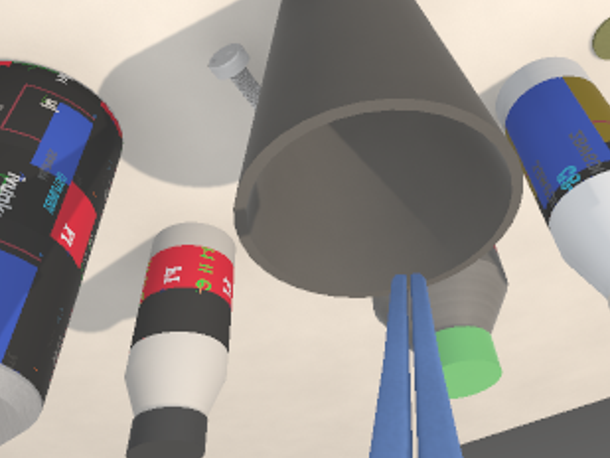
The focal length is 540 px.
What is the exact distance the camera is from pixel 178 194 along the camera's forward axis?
10.89 inches

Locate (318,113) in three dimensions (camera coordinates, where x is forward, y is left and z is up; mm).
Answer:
(113, -3, 24)

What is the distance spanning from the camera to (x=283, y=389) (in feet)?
1.46

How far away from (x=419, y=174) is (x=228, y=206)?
0.13 m

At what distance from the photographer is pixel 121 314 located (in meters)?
0.35

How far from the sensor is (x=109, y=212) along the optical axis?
28.4 cm

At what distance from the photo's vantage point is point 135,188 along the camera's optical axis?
27.2 cm

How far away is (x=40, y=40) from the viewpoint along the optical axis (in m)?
0.21

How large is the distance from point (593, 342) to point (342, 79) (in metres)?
0.40

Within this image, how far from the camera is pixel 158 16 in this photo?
205 mm

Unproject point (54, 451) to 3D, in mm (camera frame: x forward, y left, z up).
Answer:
(499, 201, -179)

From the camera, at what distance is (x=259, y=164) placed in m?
0.12
